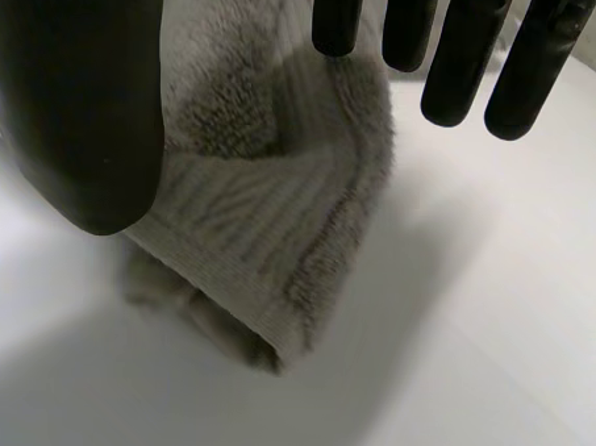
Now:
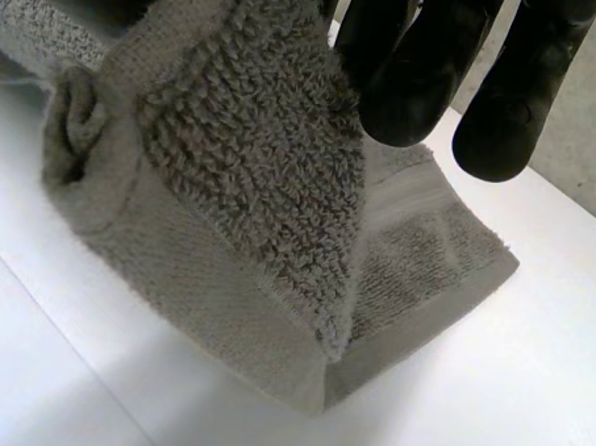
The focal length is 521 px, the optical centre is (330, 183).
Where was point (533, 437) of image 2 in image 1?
out of view
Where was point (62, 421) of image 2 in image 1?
[481, 401]
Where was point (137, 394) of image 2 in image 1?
[521, 370]
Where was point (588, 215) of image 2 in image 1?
out of view
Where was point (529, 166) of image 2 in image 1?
out of view
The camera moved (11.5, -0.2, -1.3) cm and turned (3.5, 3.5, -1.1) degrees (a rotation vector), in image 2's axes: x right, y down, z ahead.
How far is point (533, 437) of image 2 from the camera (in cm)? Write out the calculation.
Same point in image 1: out of view, so can't triangulate
Estimated depth: about 25.4 cm
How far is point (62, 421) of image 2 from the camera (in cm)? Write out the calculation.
Same point in image 1: (481, 401)
Lens distortion: small
With the camera's turn undone = (481, 401) rotated by (-3.5, -3.5, 1.1) degrees = (446, 438)
Shift in x = 446 - 62 = 384 px
Pixels from centre = 446 - 330 = 116 px
Depth = (focal length * move right - pixels from centre * move ahead) / shift = (521 * 11.5 - 116 * (-1.3)) / 384 = (5991.5 - (-150.8)) / 384 = 6142.3 / 384 = 16.0 cm
